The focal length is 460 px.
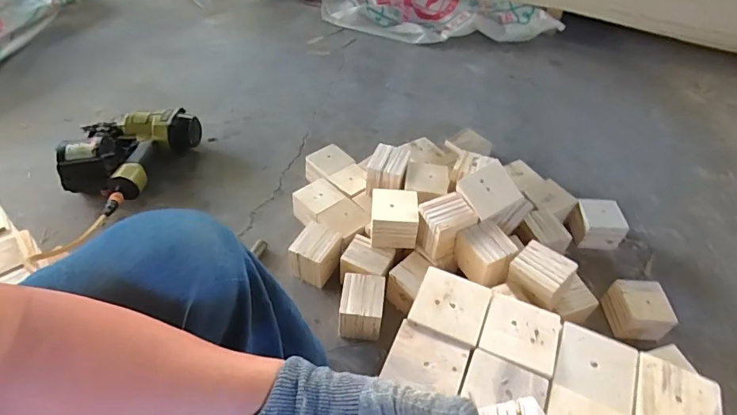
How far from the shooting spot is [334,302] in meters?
0.95

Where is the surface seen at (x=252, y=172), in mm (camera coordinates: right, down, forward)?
(-299, -91, 1176)

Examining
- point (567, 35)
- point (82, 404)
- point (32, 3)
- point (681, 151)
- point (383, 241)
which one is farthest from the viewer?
point (567, 35)

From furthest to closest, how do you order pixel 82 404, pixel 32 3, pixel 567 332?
pixel 32 3 → pixel 567 332 → pixel 82 404

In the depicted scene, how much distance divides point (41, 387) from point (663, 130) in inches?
70.31

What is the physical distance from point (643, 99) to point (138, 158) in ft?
5.73

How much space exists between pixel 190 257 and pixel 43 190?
0.91 metres

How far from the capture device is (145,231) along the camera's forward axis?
38.7cm

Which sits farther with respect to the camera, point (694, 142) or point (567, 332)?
point (694, 142)

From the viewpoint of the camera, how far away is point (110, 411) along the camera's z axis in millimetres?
295

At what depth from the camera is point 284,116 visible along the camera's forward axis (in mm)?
1354

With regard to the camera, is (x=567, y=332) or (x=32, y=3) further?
(x=32, y=3)

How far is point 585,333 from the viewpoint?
59.0 centimetres

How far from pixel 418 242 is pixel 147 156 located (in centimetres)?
71.6

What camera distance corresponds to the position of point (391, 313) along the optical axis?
0.92 meters

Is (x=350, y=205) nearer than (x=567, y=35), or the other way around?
(x=350, y=205)

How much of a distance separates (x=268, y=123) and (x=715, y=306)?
121.1 centimetres

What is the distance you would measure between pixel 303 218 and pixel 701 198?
1.08 meters

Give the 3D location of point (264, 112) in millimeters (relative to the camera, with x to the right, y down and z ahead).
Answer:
(-308, -282, 1349)

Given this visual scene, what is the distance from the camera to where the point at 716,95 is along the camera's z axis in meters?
1.70

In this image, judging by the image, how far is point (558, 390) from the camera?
1.751ft

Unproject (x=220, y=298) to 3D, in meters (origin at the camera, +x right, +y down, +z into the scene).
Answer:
(-0.133, 0.082, 0.409)

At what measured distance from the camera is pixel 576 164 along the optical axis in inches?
49.11
